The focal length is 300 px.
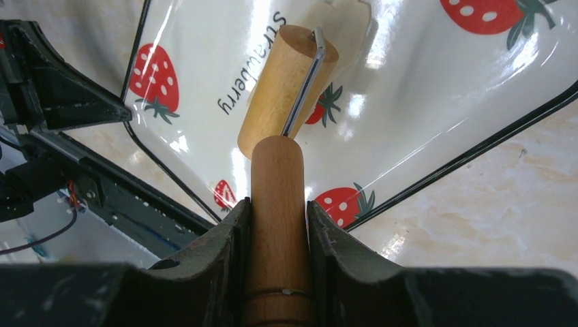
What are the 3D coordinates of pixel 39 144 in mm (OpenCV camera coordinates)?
(-426, -35, 496)

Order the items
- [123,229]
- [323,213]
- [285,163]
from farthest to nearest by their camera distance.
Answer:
[123,229] → [285,163] → [323,213]

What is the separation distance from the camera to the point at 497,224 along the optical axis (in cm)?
21.9

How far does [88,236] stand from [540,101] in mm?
742

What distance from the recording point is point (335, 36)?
0.20 metres

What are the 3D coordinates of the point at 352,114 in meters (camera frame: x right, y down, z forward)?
(0.048, -0.039, 0.225)

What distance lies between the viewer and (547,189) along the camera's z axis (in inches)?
7.60

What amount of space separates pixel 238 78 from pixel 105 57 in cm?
18.2

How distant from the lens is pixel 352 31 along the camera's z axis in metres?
0.20

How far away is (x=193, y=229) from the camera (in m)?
0.42

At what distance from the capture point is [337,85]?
22.0 centimetres

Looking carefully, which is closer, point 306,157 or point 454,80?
point 454,80

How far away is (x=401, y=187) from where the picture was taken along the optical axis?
23.9cm

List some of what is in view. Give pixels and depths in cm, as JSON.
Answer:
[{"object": "dough", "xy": [344, 23], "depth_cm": 19.6}, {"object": "wooden roller", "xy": [286, 88], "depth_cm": 17.3}, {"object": "strawberry tray", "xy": [436, 82], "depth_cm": 19.1}]

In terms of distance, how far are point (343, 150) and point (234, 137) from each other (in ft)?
0.36

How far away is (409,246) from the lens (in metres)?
0.27

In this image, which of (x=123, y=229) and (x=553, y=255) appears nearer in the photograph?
(x=553, y=255)

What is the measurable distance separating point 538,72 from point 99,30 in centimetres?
38.1
